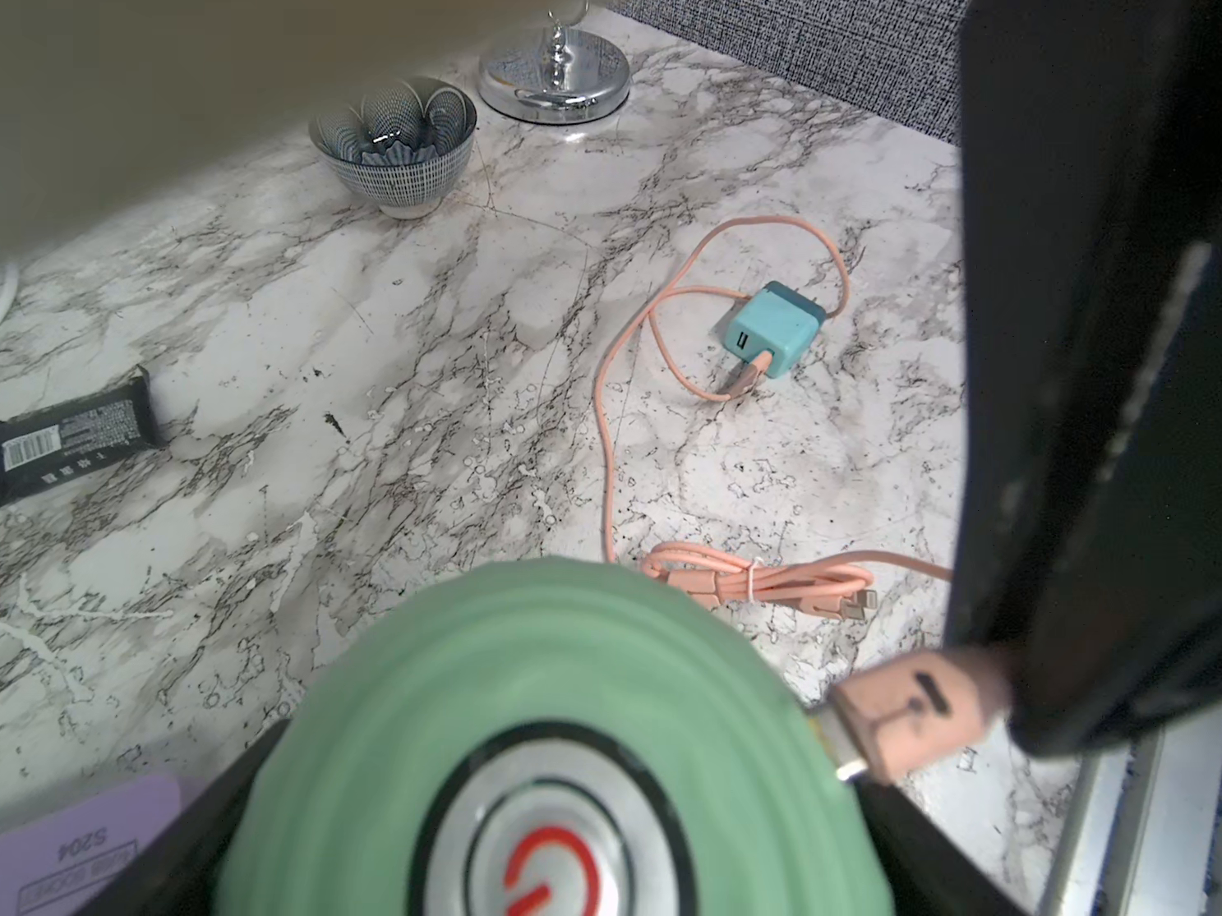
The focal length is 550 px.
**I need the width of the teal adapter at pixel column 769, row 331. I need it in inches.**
~1.7 inches

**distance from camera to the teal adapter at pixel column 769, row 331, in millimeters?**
~314 millimeters

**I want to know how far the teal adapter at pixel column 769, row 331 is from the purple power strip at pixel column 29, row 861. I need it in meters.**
~0.369 meters

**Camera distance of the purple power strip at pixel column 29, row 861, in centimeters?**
~17.1 centimeters

